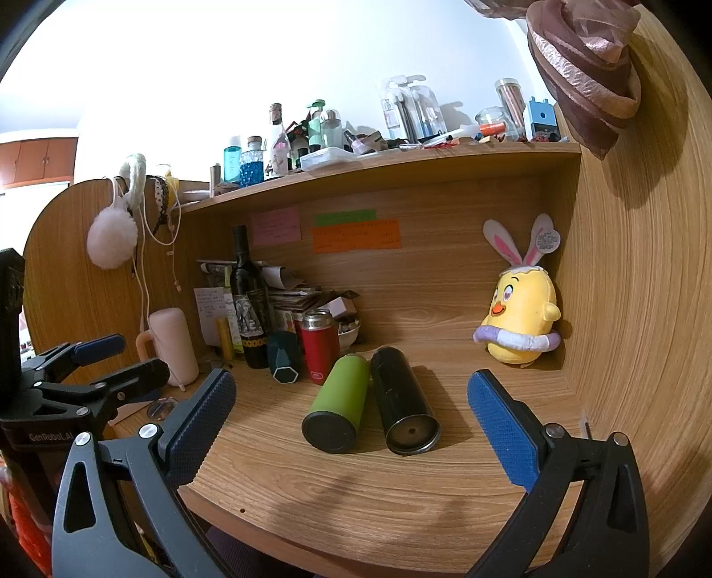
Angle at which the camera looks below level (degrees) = 11
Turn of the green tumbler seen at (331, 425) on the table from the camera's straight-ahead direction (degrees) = 11
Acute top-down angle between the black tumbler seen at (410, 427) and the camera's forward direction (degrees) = 4
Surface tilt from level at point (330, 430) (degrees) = 88
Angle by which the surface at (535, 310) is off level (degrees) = 66
